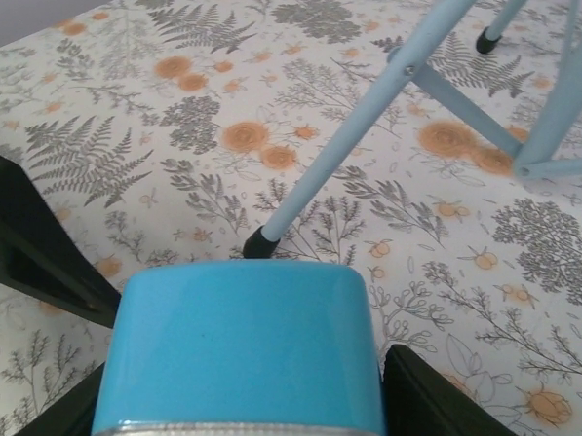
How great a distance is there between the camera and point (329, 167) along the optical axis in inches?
9.32

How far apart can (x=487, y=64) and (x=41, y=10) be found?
0.560m

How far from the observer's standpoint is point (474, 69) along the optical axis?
0.423m

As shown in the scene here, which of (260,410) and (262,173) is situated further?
(262,173)

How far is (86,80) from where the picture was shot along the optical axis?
1.445ft

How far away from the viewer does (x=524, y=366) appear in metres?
0.247

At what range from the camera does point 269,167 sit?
0.350 meters

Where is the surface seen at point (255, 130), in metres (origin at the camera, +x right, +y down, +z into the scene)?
(-0.033, -0.079, 0.380)

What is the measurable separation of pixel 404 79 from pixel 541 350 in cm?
17.7

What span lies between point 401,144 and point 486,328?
16.6 centimetres

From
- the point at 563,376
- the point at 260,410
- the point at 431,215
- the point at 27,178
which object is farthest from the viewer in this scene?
the point at 431,215

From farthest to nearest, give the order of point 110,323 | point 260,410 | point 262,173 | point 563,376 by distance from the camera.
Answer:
point 262,173, point 563,376, point 110,323, point 260,410

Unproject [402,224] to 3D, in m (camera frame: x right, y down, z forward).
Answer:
(0.080, 0.005, 0.311)

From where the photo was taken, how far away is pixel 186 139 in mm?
376

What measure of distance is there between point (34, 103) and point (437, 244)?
415mm

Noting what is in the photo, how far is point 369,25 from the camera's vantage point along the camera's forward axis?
1.578 feet

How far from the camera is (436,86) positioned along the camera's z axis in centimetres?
23.1

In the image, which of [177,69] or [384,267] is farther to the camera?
[177,69]

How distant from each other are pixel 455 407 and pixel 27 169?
15.78 inches

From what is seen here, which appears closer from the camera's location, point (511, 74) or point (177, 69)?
point (511, 74)

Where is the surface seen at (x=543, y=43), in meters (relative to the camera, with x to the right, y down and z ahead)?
(0.254, -0.177, 0.445)

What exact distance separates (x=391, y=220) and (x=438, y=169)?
66 millimetres

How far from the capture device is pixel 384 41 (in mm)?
461
